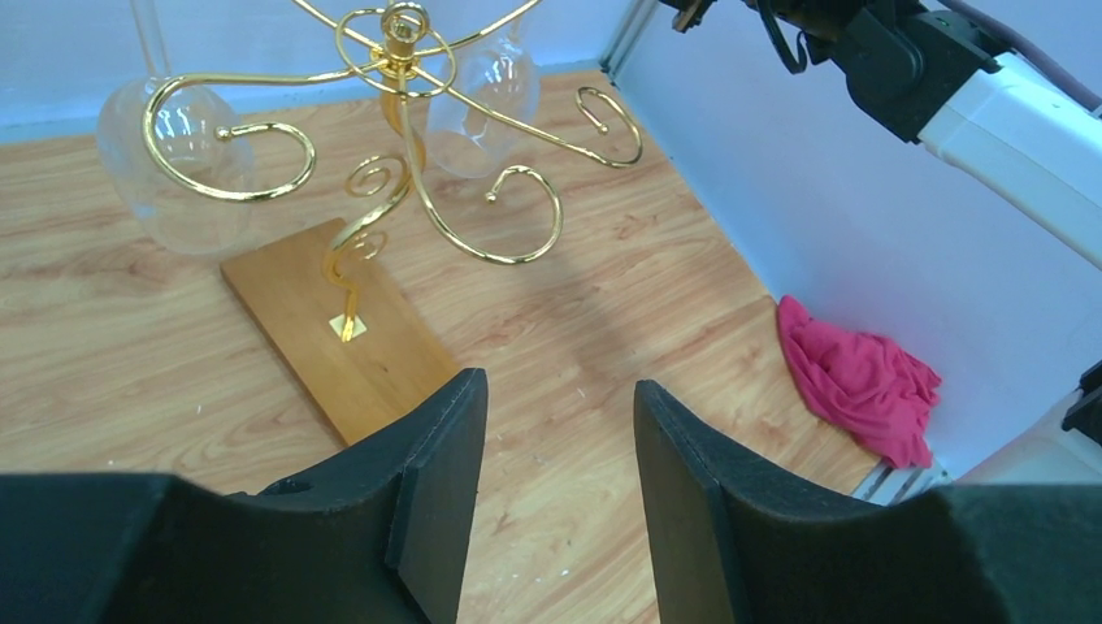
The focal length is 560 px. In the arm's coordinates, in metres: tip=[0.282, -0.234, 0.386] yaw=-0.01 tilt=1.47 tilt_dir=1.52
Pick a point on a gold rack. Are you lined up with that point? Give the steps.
Gold rack: pixel (395, 68)
Going straight down, the gripper lands at: (383, 583)
Offset right in the picture ~ -0.069 m, after correcting for the viewing angle (in raw pixels, the point is right of the landing spot)
Offset up in the picture ~ 0.177 m
Picture right, in the arm's axes = (cos(yaw), sin(yaw)) = (cos(-0.01), sin(-0.01)) = (1.000, -0.010)
Picture up, in the arm's axes = (-sin(yaw), cos(yaw)) = (0.010, 1.000)
Move = offset right * picture right + offset up * picture up = -0.069 * (1.000, -0.010) + 0.177 * (0.010, 1.000) = (-0.067, 0.178) m
Target = tip + move = (0.282, -0.234) + (-0.067, 0.178) = (0.215, -0.056) m
Distance to move = sqrt((-0.067)**2 + 0.178**2) = 0.190 m
Lined up (within 0.02 m)? 0.190 >= 0.02, so no
